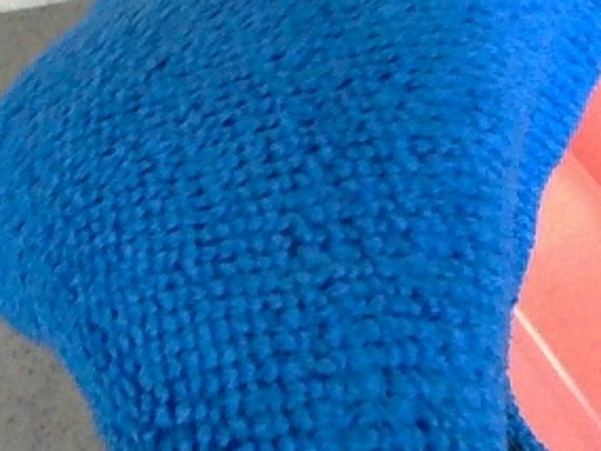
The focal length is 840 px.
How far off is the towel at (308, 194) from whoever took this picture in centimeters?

7.4

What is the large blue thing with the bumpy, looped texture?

It is a piece of textured cloth that looks like a towel or cleaning cloth.

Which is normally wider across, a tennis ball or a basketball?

A basketball is normally wider than a tennis ball.

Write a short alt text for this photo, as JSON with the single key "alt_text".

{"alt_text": "Close-up of bright blue looped fabric beside a pinkish-red surface, with a speckled grey surface behind"}

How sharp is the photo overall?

Slightly soft and grainy

